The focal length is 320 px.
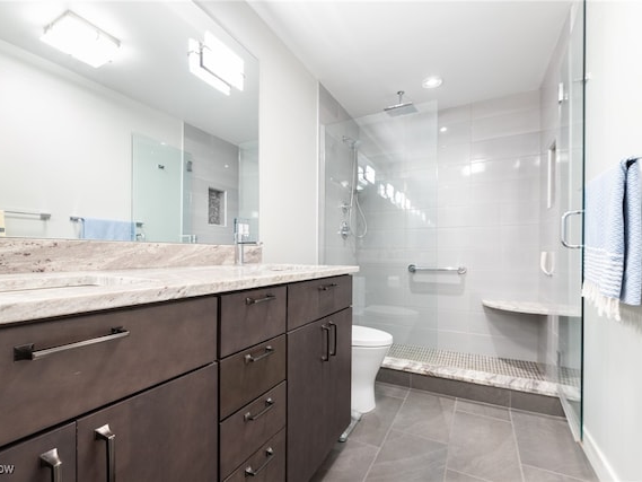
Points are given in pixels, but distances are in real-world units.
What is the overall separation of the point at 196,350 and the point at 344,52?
2.23m

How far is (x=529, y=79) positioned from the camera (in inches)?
103

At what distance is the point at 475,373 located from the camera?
90.9 inches

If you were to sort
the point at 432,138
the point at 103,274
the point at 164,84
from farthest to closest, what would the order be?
1. the point at 432,138
2. the point at 164,84
3. the point at 103,274

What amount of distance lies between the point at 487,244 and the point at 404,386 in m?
1.47

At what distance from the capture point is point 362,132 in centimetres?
299

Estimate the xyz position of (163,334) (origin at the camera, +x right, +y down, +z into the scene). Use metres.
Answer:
(-0.34, 0.20, 0.69)

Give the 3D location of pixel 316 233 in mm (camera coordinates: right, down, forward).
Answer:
(-38, -65, 2619)

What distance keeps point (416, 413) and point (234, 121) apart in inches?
81.5

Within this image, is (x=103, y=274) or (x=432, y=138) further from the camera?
(x=432, y=138)

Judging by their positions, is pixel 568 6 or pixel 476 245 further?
pixel 476 245

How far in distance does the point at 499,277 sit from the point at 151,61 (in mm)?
2976

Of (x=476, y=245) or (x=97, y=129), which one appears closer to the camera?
(x=97, y=129)

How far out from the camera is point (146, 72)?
1323mm

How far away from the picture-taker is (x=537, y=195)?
9.12 ft

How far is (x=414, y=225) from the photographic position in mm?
2841

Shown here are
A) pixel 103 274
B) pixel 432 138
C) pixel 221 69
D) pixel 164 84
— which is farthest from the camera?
pixel 432 138

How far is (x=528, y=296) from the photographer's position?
2795 millimetres

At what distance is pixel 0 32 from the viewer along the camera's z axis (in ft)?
3.00

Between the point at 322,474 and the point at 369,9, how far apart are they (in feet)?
8.02

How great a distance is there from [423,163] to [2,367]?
2.80 meters

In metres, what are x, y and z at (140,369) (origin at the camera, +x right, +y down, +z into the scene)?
(-0.37, 0.26, 0.64)

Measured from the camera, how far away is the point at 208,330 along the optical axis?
0.81 metres
